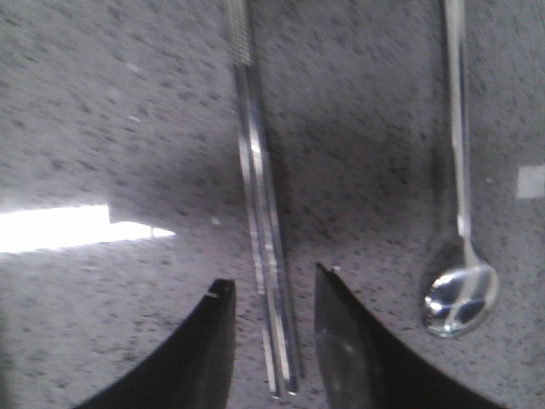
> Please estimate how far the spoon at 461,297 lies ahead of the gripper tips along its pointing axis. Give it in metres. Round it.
about 0.07 m
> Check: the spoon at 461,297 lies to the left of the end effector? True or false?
false
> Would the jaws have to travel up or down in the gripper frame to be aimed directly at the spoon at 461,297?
down
